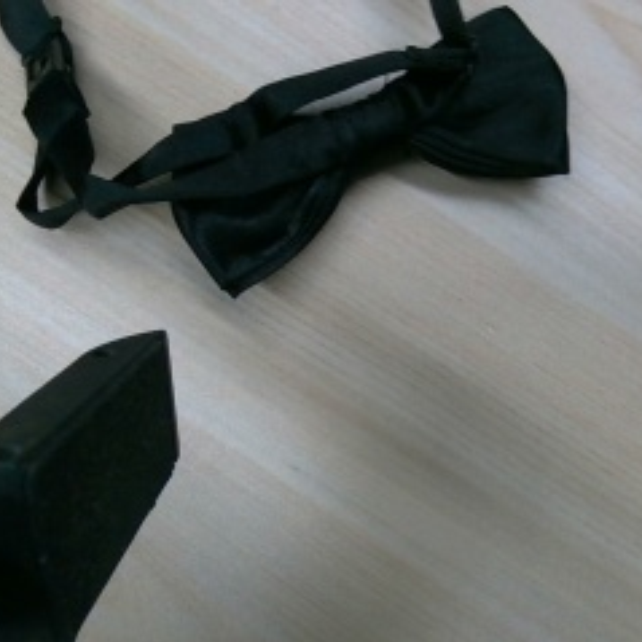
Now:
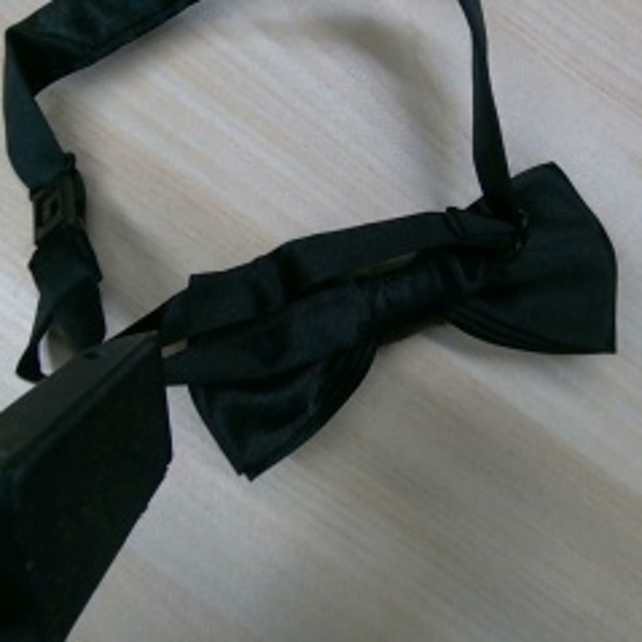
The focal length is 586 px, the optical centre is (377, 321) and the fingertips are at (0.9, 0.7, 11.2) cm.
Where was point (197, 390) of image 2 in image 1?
[180, 212]
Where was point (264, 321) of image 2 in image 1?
[240, 153]
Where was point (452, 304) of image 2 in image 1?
[413, 132]
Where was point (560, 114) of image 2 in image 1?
out of view
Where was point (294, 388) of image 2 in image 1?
[271, 212]
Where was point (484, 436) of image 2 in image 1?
[452, 265]
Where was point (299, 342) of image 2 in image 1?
[273, 168]
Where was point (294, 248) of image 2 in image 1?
[265, 93]
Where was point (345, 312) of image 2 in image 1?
[314, 141]
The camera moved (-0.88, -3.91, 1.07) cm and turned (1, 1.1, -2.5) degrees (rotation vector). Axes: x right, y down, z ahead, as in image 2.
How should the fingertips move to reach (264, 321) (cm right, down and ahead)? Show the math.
Match in image 1: (240, 153)
Lens distortion: small
Without the rotation = (240, 153) rotated by (-1, -1.1, 2.5) degrees = (236, 157)
Shift in y = 157 - 321 = -164 px
Pixels from centre = 157 - 321 = -164 px
Depth = (focal length · move down - pixels from centre · move ahead) / shift = (586 · (-3.91) - (-164) · 1.07) / (-164) = (-2291.26 - (-175.48)) / (-164) = -2115.78 / (-164) = 12.9 cm
Right of the camera = (x - centre x) · depth / focal length = (264 - 377) · 12.9 / 586 = -2.5 cm
Down from the camera = (y - centre y) · depth / focal length = (321 - 321) · 12.9 / 586 = 0.0 cm
From the fingertips = (right, down, depth) - fingertips = (-2.5, 0.0, 12.9) - (0.9, 0.7, 11.2) = (-3.4, -0.7, 1.7) cm
Is that point where the fingertips would close? no
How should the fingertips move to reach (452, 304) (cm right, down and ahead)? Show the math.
Match in image 1: (413, 132)
Lens distortion: small
Without the rotation = (413, 132) rotated by (-1, -1.1, 2.5) degrees = (409, 145)
Shift in y = 145 - 304 = -159 px
Pixels from centre = 145 - 321 = -176 px
Depth = (focal length · move down - pixels from centre · move ahead) / shift = (586 · (-3.91) - (-176) · 1.07) / (-159) = (-2291.26 - (-188.32)) / (-159) = -2102.94 / (-159) = 13.2 cm
Right of the camera = (x - centre x) · depth / focal length = (452 - 377) · 13.2 / 586 = 1.7 cm
Down from the camera = (y - centre y) · depth / focal length = (304 - 321) · 13.2 / 586 = -0.4 cm
From the fingertips = (right, down, depth) - fingertips = (1.7, -0.4, 13.2) - (0.9, 0.7, 11.2) = (0.8, -1.1, 2.0) cm
Is that point where the fingertips would close? no
